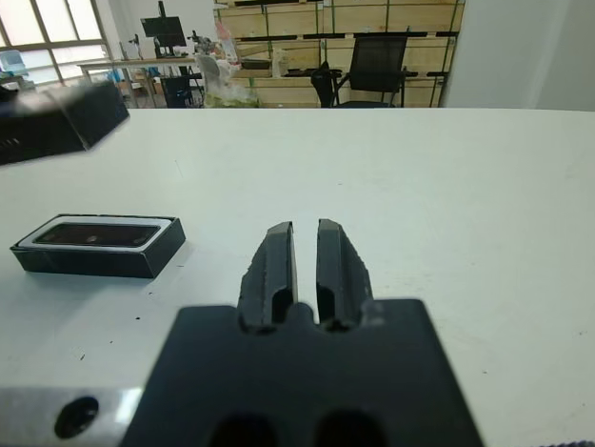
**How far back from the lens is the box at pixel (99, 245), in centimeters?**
19.6 cm

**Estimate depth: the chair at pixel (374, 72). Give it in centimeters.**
215.9 cm

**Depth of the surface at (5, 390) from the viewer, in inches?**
5.1 in

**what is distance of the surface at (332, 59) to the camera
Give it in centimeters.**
239.4 cm

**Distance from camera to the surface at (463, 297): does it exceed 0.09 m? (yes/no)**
yes

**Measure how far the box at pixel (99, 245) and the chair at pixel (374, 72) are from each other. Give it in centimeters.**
237.8 cm

